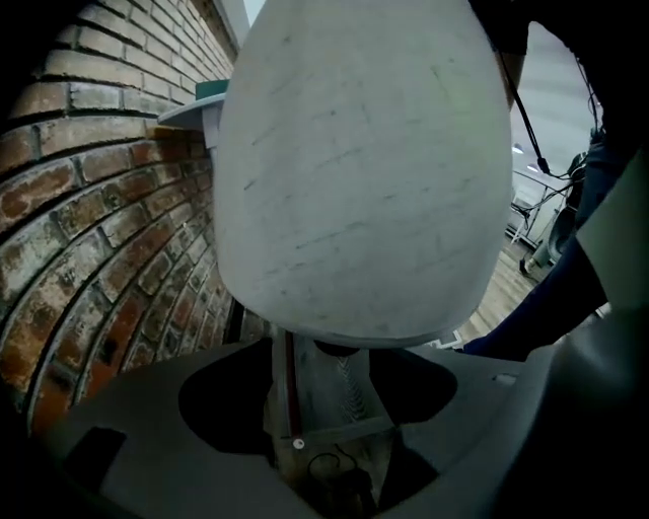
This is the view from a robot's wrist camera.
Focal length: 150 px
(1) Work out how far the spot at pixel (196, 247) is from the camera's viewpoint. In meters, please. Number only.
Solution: 0.386
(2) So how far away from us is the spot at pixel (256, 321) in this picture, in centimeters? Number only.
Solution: 63.0
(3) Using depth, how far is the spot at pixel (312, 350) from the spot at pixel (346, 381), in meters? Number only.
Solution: 0.071
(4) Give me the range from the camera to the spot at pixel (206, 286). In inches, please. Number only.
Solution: 16.5
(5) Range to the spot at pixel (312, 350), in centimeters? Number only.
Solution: 22.7
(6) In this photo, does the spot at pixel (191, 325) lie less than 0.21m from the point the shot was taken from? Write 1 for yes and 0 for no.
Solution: 0
